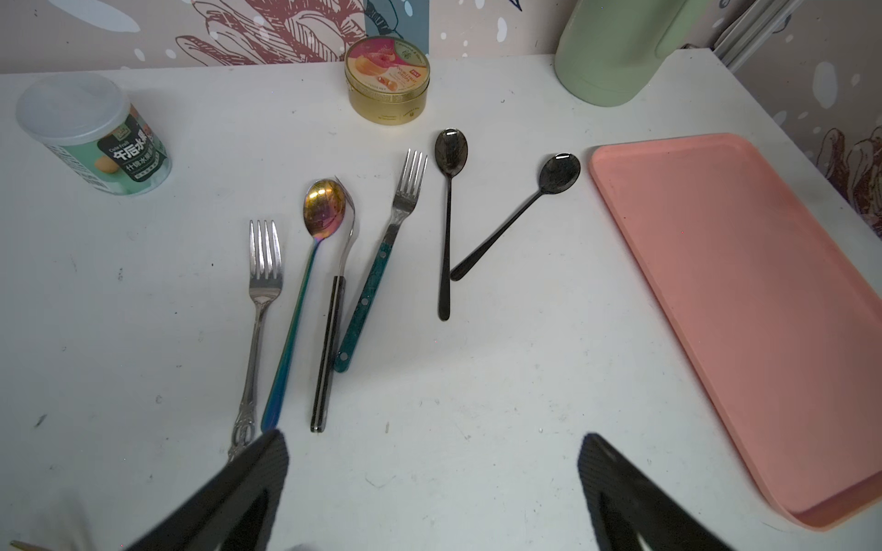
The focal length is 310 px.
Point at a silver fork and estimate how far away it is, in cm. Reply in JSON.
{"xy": [405, 198], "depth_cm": 32.8}
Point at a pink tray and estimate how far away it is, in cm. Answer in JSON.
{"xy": [773, 311], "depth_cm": 33.6}
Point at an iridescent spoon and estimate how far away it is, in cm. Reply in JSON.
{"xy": [326, 196], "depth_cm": 29.4}
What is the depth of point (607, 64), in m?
0.379
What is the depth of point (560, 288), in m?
0.310
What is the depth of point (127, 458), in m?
0.211
